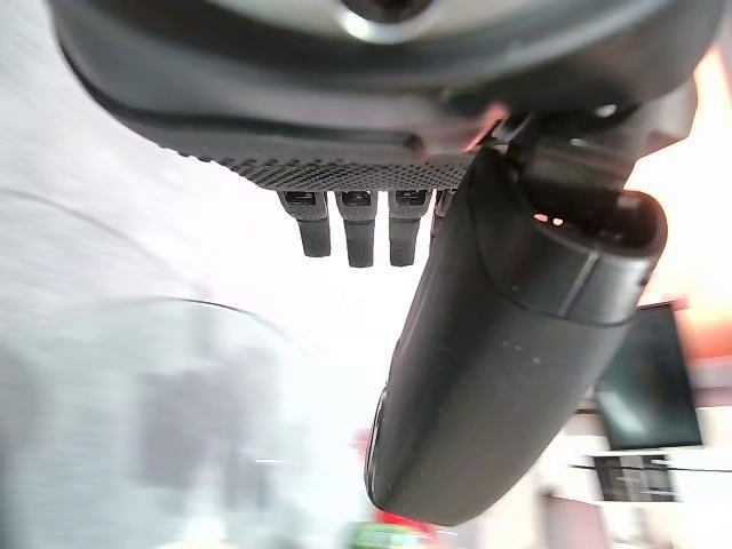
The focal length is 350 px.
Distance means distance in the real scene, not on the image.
<question>Kindly provide the distance between the spot at pixel [482, 381] and the spot at pixel [574, 383]. Answer in a sentence.</question>
<answer>The spot at pixel [482, 381] and the spot at pixel [574, 383] are 16 mm apart.</answer>
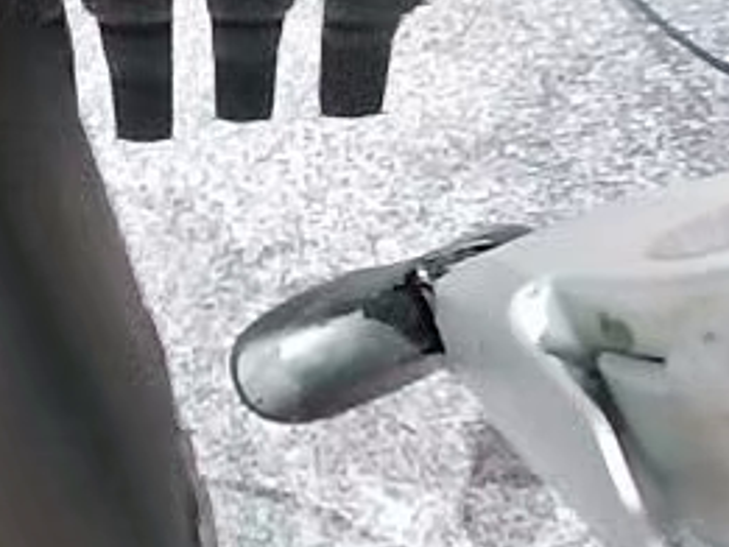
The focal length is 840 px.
<question>Kindly provide the distance between the spot at pixel [325, 447] and the spot at pixel [238, 450]. Answer in a sentence.</question>
<answer>The spot at pixel [325, 447] and the spot at pixel [238, 450] are 47 mm apart.</answer>
